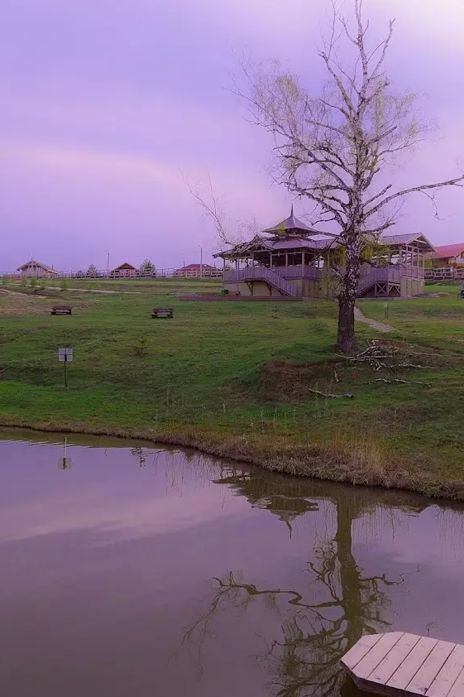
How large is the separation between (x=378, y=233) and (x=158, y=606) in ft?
57.7

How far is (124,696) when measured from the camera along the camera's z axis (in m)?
7.62

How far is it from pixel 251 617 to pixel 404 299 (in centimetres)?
4024

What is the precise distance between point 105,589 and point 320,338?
19412 mm

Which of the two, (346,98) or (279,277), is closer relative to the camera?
(346,98)

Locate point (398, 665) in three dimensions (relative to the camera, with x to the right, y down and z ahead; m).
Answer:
(1.80, 3.43, 7.79)

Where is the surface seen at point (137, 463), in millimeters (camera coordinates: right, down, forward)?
(-2389, 2918, 17864)

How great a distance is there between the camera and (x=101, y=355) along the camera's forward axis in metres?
29.1

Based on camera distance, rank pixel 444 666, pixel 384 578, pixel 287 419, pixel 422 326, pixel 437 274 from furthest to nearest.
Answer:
pixel 437 274, pixel 422 326, pixel 287 419, pixel 384 578, pixel 444 666

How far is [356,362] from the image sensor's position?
2320cm

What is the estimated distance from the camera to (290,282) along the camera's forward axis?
168 ft

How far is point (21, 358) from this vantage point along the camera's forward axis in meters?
29.7

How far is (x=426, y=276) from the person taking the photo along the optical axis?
68290 mm

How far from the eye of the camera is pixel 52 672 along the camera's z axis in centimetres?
801

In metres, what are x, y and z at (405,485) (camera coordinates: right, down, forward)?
(3.70, 2.92, 15.25)

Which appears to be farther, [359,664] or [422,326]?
[422,326]

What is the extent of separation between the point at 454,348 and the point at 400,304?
18568 mm

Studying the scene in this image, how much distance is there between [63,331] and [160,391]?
11448 mm

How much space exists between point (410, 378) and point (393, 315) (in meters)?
15.6

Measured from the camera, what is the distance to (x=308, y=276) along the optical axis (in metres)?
50.5

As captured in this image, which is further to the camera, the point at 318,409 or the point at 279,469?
the point at 318,409

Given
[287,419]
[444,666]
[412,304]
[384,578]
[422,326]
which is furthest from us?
[412,304]

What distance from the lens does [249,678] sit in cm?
814
